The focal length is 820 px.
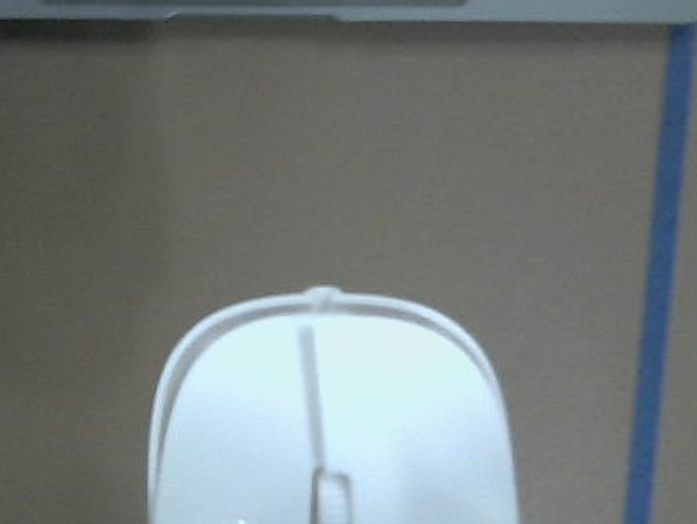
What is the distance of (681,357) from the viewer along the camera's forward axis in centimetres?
26.6

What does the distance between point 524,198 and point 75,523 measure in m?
0.177

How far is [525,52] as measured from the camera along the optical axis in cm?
24.4

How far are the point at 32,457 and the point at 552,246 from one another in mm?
177

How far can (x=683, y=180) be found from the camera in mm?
253

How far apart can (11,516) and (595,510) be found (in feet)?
0.623

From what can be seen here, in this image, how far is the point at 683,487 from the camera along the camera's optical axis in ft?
0.907

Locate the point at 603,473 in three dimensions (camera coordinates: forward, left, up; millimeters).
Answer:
(277, -81, -67)

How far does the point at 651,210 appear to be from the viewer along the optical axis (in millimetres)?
256

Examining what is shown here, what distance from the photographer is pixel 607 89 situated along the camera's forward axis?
0.249 metres

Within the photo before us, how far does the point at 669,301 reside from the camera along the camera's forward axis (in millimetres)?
262

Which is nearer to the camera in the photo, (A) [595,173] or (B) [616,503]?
(A) [595,173]

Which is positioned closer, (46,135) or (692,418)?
(46,135)

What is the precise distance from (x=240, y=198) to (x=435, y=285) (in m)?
0.065

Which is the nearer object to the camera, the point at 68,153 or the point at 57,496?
the point at 68,153

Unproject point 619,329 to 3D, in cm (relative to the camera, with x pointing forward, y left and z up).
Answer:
(26.5, -8.3, -2.1)

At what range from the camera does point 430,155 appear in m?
0.249

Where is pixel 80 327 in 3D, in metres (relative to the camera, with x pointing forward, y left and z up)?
(0.254, 0.084, -0.021)

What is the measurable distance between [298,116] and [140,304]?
0.076 metres

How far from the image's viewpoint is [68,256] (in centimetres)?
24.9
